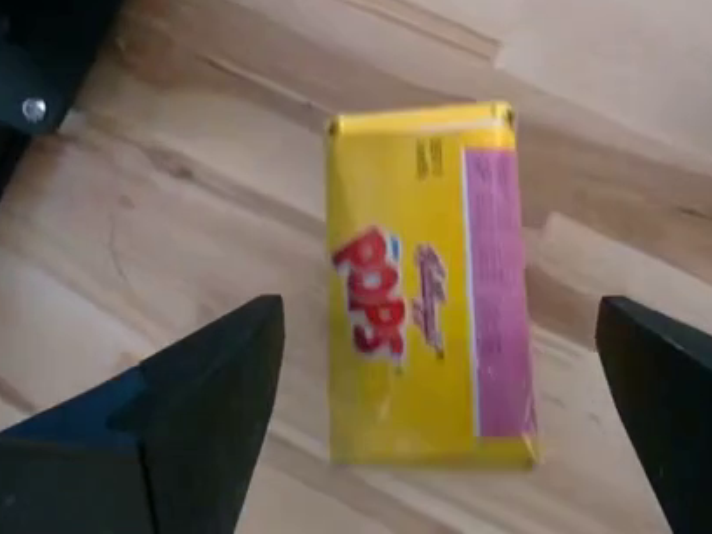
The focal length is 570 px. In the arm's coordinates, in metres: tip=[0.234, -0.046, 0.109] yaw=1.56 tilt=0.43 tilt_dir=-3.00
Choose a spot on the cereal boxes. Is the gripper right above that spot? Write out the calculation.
Cereal boxes: at (428, 280)
Where the gripper would land: (448, 323)
Error right in the image: about -0.004 m
Error up in the image: about 0.008 m
Image right, in the arm's axes = (cos(yaw), sin(yaw)) = (cos(1.56), sin(1.56)) = (0.011, 1.000)
Image up, in the arm's axes = (-sin(yaw), cos(yaw)) = (-1.000, 0.011)
Move = error right * image right + error up * image up = -0.004 * (0.011, 1.000) + 0.008 * (-1.000, 0.011) = (-0.008, -0.004) m
Goal = tip + move = (0.234, -0.046) + (-0.008, -0.004) = (0.226, -0.050) m
Length of the move = sqrt((-0.008)^2 + (-0.004)^2) = 0.009 m
Lined up (within 0.02 m)? 0.009 < 0.02, so yes
